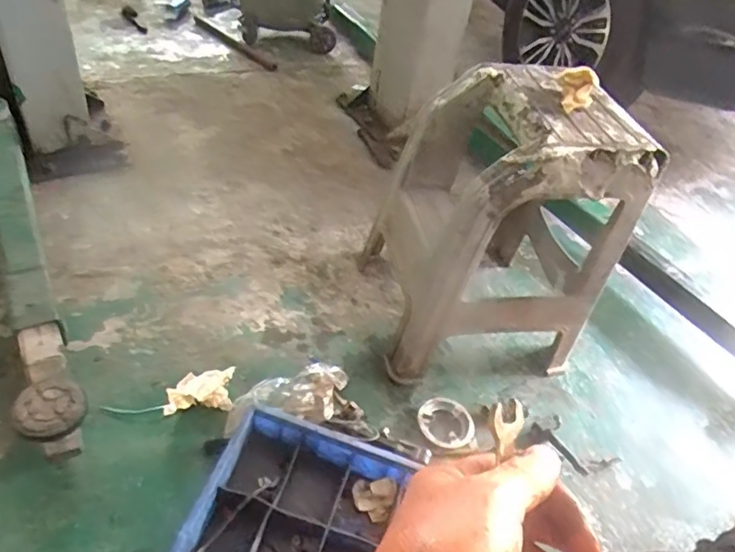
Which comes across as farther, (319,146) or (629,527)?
(319,146)

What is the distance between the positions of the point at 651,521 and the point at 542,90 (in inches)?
35.49

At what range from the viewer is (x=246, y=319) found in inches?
53.39

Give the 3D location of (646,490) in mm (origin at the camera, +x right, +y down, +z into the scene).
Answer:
(594, 458, 1231)

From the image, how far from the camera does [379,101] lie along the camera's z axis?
6.597 feet

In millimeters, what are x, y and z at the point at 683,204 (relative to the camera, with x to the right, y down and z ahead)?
(1113, -250, 2036)

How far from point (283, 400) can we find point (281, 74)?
1536 mm

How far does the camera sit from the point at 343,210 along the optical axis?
1621mm

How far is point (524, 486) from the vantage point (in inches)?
9.39

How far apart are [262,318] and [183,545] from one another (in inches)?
22.96

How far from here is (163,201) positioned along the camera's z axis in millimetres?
1624

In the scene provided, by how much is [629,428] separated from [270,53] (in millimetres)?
1822

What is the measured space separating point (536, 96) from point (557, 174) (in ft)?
0.69

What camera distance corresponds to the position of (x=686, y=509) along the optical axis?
1.21 meters

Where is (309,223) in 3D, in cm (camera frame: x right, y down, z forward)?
(-16.6, -15.0, 162.3)

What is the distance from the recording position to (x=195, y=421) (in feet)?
3.69

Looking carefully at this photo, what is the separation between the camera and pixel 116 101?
1861 millimetres

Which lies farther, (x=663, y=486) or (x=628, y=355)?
(x=628, y=355)

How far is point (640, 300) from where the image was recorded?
156.8 centimetres

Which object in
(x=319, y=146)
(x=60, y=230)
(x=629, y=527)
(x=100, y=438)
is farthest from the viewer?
(x=319, y=146)

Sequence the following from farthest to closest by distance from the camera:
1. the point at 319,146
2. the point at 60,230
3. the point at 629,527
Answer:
the point at 319,146, the point at 60,230, the point at 629,527

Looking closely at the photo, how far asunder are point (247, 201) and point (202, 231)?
0.16 meters

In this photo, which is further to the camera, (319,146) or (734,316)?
(319,146)
